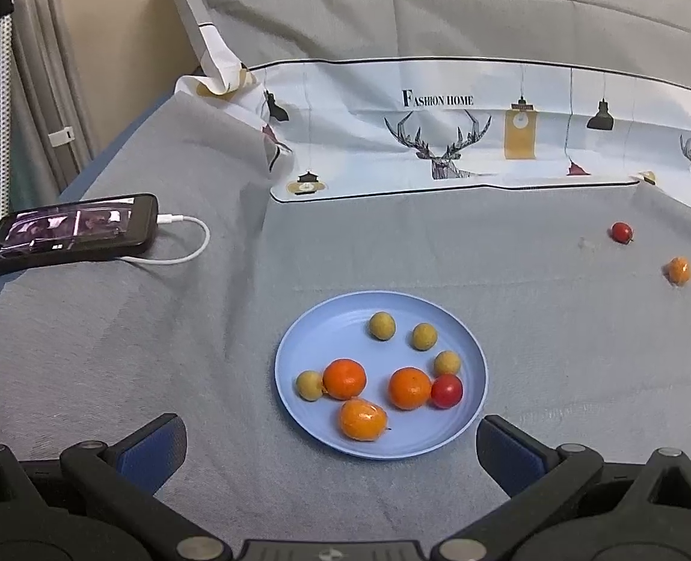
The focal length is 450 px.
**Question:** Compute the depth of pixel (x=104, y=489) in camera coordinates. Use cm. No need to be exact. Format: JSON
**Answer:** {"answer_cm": 7}

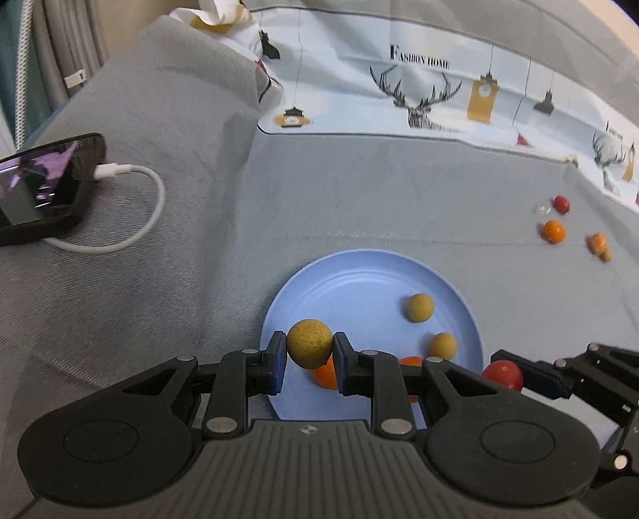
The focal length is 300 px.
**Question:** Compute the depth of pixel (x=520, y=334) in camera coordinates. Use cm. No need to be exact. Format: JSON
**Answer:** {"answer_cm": 27}

